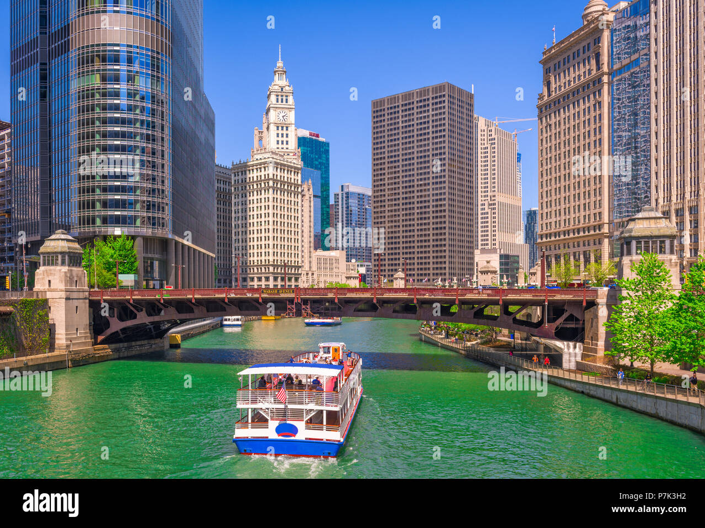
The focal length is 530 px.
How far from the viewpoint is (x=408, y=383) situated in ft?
188

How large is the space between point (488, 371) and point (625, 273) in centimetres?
1936

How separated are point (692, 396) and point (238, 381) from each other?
42666mm

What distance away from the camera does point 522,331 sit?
201 feet

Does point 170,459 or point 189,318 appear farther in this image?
point 189,318

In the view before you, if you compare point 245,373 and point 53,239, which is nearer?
point 245,373

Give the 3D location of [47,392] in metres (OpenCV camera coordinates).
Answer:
(-29.77, 12.57, 51.74)

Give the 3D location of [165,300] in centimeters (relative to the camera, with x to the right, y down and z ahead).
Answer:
(-2549, 501, 7197)

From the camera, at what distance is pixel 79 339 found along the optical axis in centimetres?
7007

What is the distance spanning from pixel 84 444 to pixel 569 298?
47.5m

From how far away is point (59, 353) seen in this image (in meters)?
65.5

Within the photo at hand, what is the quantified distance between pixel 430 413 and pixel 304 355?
41.9ft

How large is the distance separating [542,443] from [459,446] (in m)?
5.82

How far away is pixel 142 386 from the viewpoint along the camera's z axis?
56.5 m

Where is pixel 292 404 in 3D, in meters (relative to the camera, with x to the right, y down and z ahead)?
(-3.81, 8.99, 33.73)

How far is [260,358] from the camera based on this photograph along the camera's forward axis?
7718cm

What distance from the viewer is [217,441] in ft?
119

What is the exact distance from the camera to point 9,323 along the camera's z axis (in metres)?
62.1

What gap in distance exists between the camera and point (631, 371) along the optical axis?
156ft
